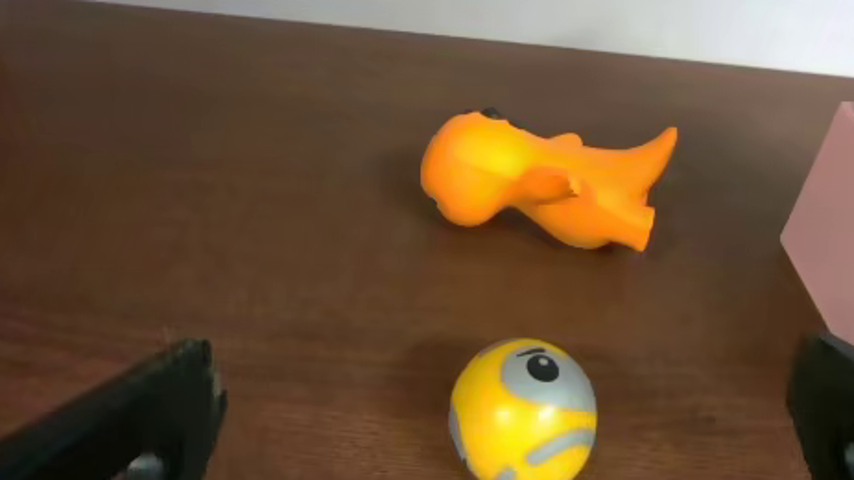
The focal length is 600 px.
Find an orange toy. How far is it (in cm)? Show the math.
Location: (576, 187)
Edge pixels: (423, 167), (647, 189)
Size in pixels = sqrt((647 - 423)**2 + (189 - 167)**2) = 225 px
True size ~ 12.7 cm
Depth = focal length * true size / size in pixels = 600 * 12.7 / 225 = 33.9 cm
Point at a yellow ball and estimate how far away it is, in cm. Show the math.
Location: (522, 396)
Edge pixels: (450, 412), (594, 412)
Size in pixels = 594 - 450 = 144 px
True size ~ 5.5 cm
Depth = focal length * true size / size in pixels = 600 * 5.5 / 144 = 22.9 cm
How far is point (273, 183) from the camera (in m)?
0.389
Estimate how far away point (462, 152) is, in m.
0.334
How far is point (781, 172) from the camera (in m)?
0.455
